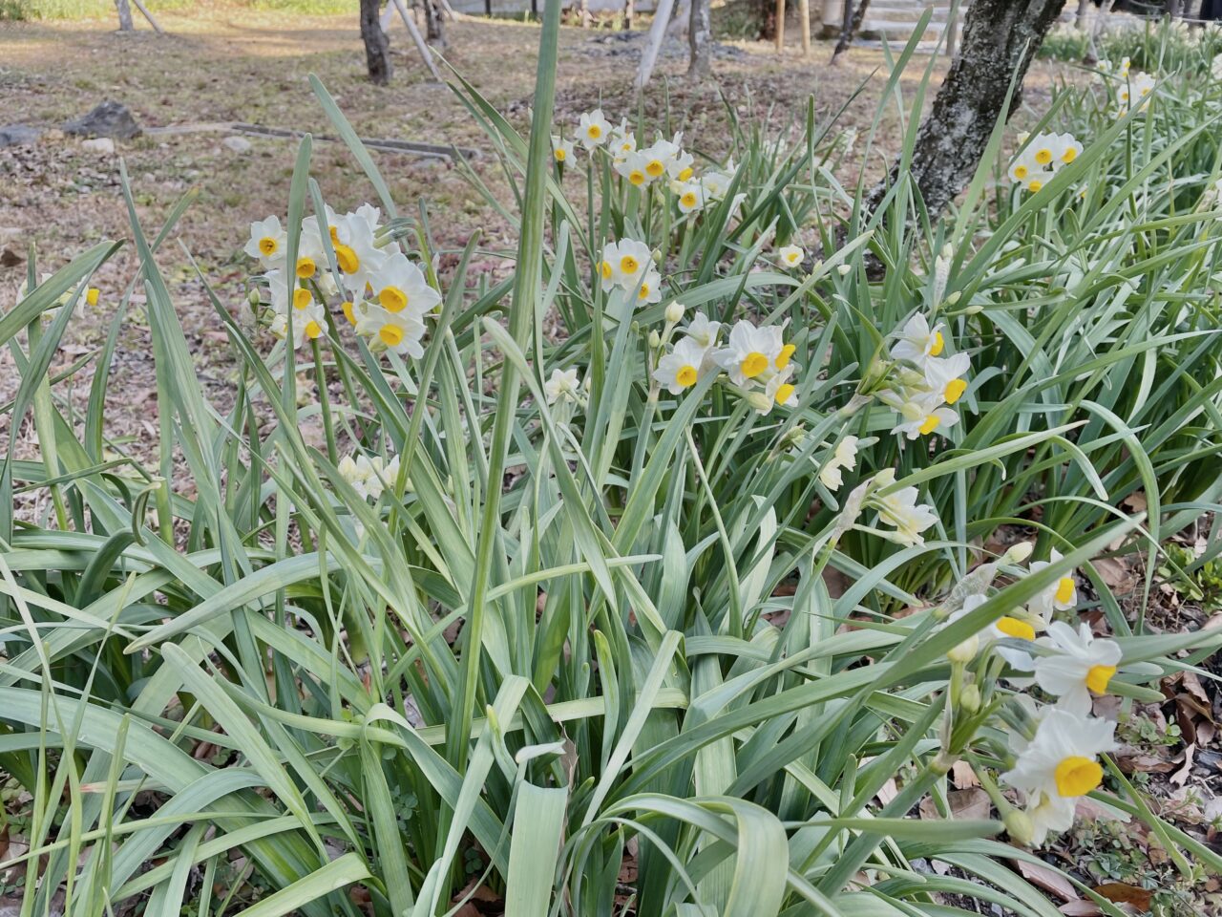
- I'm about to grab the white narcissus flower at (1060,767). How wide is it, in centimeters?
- about 4.0 centimeters
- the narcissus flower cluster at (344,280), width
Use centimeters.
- about 8.5 centimeters
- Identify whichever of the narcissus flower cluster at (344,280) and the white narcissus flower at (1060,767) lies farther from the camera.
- the narcissus flower cluster
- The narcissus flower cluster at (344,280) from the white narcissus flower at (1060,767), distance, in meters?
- about 0.339 meters
